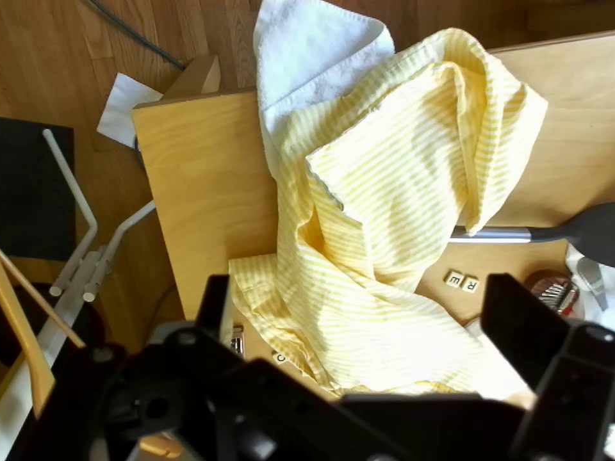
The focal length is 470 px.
the depth at the yellow striped cloth seen at <369, 269>, in cm? A rough figure will do.
Answer:
49 cm
Compare the depth of the spot at <271, 82> and the spot at <77, 218>; which is closer to the camera?
Answer:
the spot at <271, 82>
Can you measure the spot at <77, 218> to the yellow striped cloth seen at <369, 269>, in cm? A rough figure will do.
Answer:
103 cm
What's the z-distance of the spot at <366, 238> from the camera, in cm? A rough figure will do.
Answer:
44 cm
Which sits in front relative to the camera, the spot at <206, 165> or the spot at <58, 173>?
Answer:
the spot at <206, 165>
How much is the distance from the spot at <271, 82> to the spot at <58, 173>, in cm? A rough figure will do.
Answer:
95 cm
How far is the spot at <224, 219> from the spot at <206, 165>, in cm? A rough figure will do.
Answer:
7 cm
